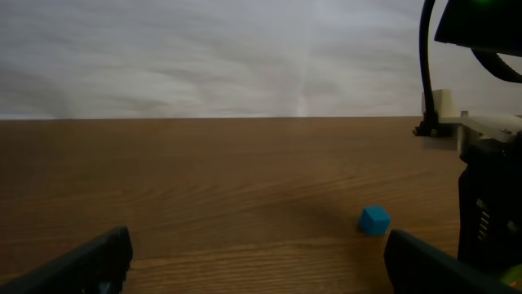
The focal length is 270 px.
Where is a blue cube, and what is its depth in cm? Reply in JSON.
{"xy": [374, 220], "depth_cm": 33.5}
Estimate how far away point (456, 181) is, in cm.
47.1
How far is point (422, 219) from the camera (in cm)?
37.8
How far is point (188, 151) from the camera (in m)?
0.491
